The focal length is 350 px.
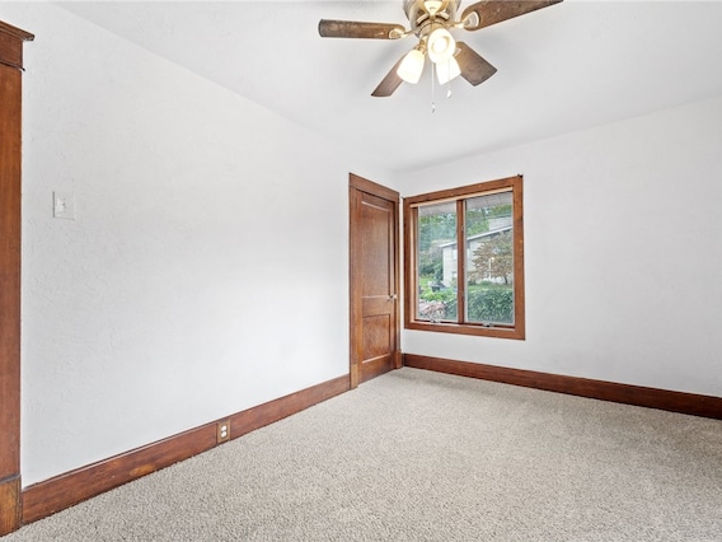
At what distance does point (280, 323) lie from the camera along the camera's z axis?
2.87 metres

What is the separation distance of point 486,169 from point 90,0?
11.7 feet

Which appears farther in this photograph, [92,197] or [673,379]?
[673,379]

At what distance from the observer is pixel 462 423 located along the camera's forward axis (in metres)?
2.74

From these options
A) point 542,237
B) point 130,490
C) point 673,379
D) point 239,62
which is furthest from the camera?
point 542,237

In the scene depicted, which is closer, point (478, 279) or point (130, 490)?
point (130, 490)

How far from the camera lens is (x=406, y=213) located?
4.57m

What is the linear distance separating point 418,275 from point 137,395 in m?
3.41

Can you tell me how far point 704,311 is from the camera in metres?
2.89

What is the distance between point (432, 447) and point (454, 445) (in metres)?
0.15

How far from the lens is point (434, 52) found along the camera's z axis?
167 centimetres

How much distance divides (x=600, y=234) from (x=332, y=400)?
2.93 m

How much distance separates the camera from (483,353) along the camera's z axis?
3.94m

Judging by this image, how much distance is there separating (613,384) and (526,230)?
63.6 inches

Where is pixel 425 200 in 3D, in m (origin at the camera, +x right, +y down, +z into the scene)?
(0.79, -0.88, 4.39)

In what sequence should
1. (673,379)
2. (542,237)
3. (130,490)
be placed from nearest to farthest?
1. (130,490)
2. (673,379)
3. (542,237)

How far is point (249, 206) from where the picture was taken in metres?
2.63

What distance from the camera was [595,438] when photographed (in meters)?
2.48

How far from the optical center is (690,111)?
2940mm

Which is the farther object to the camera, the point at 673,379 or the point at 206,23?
the point at 673,379

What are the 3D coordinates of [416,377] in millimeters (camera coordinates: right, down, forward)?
(628, 1220, 4032)

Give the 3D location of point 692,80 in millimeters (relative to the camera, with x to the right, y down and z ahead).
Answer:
(2357, -1356, 2571)

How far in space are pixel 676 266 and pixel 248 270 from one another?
3494 mm
